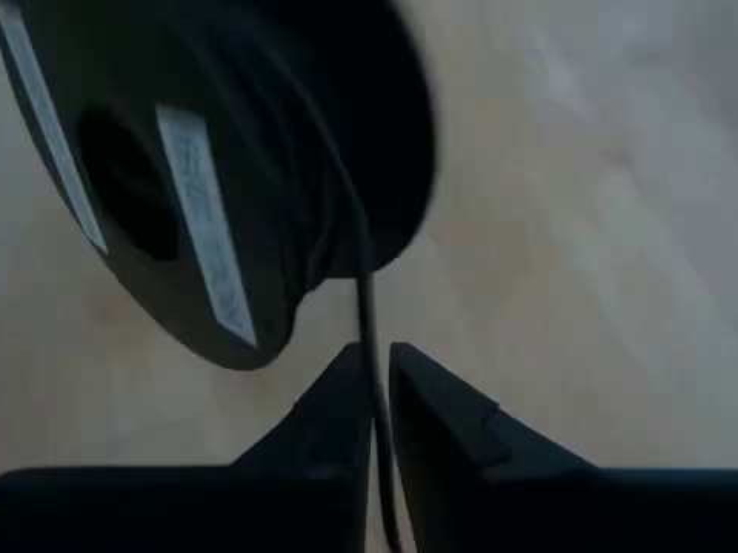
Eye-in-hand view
Q1. Where along the depth axis is the spot at pixel x=128, y=417, counting from the camera?
A. 14.9cm B. 4.1cm C. 7.8cm
A1. A

Q2. How much farther off is the spot at pixel x=632, y=197 than the spot at pixel x=94, y=374?
A. 1.0cm B. 4.5cm C. 1.7cm D. 2.7cm
A2. B

Q3. How far is the spot at pixel x=94, y=374 from the spot at pixel x=83, y=346?
A3. 1.0cm

